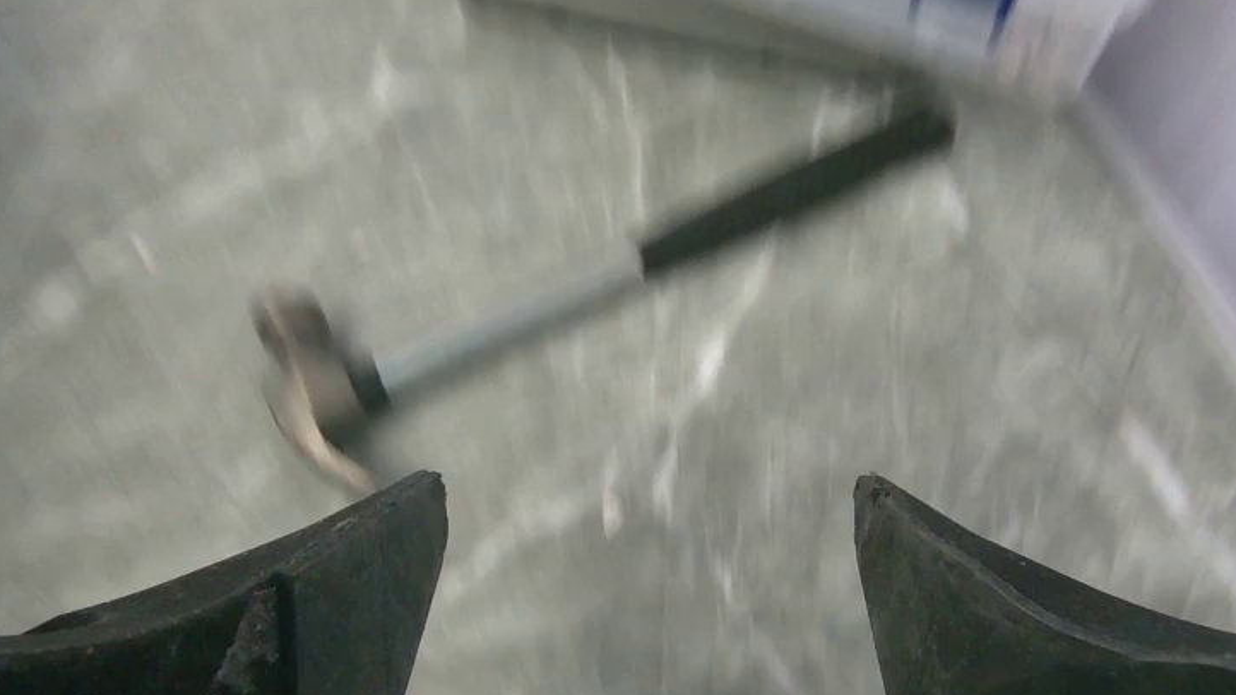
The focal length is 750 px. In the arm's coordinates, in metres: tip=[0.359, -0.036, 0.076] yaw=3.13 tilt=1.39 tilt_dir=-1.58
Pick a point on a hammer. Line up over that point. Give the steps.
Hammer: pixel (620, 274)
Where the gripper would land: (665, 581)
Offset right in the image ≈ -0.015 m
Offset up in the image ≈ 0.098 m
Image right, in the arm's axes = (cos(yaw), sin(yaw)) = (cos(3.13), sin(3.13)) = (-1.000, 0.012)
Image up, in the arm's axes = (-sin(yaw), cos(yaw)) = (-0.012, -1.000)
Move = offset right × image right + offset up × image up = -0.015 × (-1.000, 0.012) + 0.098 × (-0.012, -1.000) = (0.014, -0.098) m
New position = tip + move = (0.359, -0.036) + (0.014, -0.098) = (0.373, -0.134) m
Distance to move = √(0.014² + (-0.098)²) = 0.099 m
Already lined up (within 0.02 m)? 0.099 ≥ 0.02, so no
